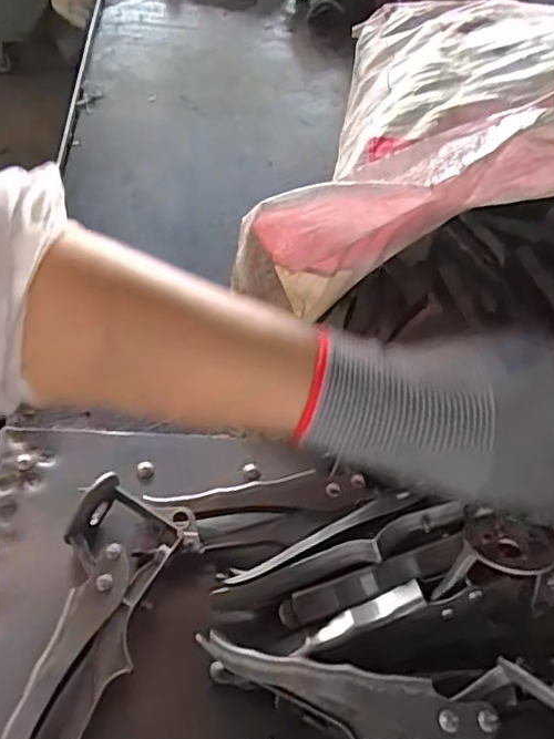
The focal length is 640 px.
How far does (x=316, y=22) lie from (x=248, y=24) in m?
0.109

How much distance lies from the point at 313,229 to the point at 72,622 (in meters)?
0.232

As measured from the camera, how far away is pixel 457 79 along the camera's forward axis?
0.512m

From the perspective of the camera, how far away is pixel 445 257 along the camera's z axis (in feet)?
1.957

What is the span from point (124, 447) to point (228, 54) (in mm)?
667

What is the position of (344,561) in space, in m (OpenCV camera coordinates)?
(0.036, 0.102, 0.355)

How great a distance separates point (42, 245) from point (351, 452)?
14.2cm

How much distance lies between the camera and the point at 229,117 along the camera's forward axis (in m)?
0.776

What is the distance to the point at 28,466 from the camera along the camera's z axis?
405 millimetres

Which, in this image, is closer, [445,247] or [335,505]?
[335,505]

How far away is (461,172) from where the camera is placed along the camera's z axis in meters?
0.281

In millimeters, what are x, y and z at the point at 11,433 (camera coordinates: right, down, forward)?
(-173, 42, 418)

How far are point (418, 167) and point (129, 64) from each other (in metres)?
0.672

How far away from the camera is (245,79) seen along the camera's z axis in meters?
0.840

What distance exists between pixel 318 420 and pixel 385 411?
2.6cm

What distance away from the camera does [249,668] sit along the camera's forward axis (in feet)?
1.048

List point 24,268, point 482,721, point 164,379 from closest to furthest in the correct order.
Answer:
point 24,268
point 164,379
point 482,721

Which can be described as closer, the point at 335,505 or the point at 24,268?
the point at 24,268

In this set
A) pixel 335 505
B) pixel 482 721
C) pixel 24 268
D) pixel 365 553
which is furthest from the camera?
pixel 335 505

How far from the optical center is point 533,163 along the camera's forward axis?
1.014 feet

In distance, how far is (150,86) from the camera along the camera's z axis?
2.595 feet

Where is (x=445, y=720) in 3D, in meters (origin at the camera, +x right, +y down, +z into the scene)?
(0.075, 0.156, 0.301)

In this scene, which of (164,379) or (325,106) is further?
(325,106)
